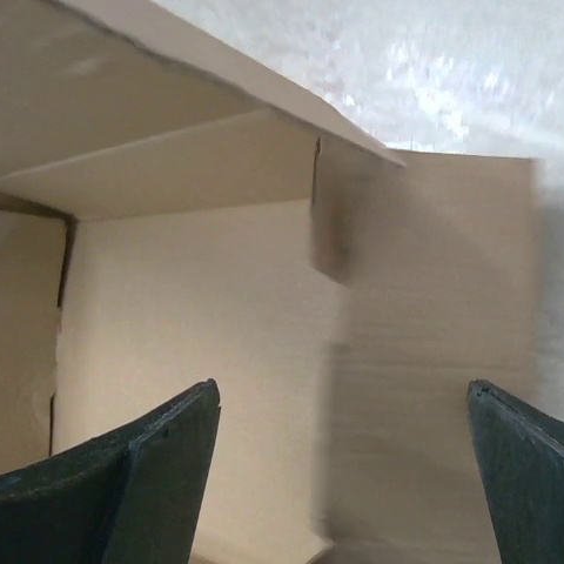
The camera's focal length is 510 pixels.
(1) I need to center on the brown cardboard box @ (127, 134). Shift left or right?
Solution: Hmm, left.
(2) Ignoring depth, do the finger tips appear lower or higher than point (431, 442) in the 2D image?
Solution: The finger tips are higher in the 2D image.
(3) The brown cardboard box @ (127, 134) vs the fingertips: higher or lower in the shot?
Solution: In the shot, the brown cardboard box @ (127, 134) appears higher than the fingertips.
